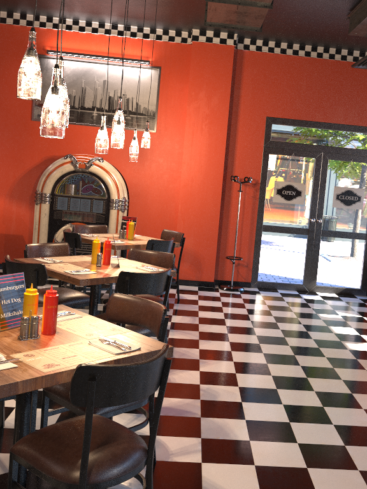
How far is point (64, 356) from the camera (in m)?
2.426
